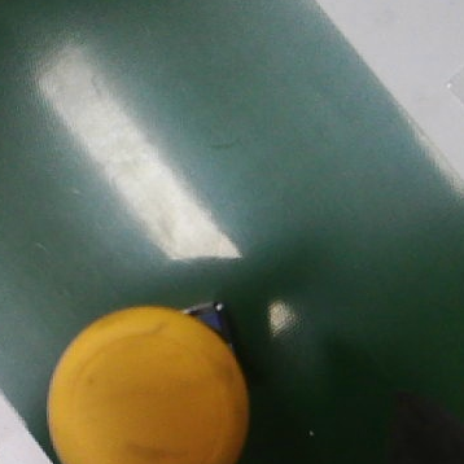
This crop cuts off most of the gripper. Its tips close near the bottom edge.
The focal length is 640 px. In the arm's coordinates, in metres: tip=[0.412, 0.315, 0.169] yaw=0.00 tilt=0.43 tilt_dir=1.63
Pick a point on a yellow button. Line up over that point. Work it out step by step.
Yellow button: pixel (148, 403)
Spot straight below the gripper: (203, 450)
Offset right in the picture ≈ -0.010 m
Offset up in the picture ≈ 0.009 m
Picture right, in the arm's axes = (cos(yaw), sin(yaw)) = (cos(0.00), sin(0.00)) = (1.000, 0.000)
Picture up, in the arm's axes = (-sin(yaw), cos(yaw)) = (0.000, 1.000)
Move = offset right × picture right + offset up × picture up = -0.010 × (1.000, 0.000) + 0.009 × (0.000, 1.000) = (-0.010, 0.009) m
Goal = tip + move = (0.412, 0.315) + (-0.010, 0.009) = (0.402, 0.324) m
Distance to move = √((-0.010)² + 0.009²) = 0.013 m
Lined up to begin with (within 0.02 m)? 0.013 < 0.02, so yes
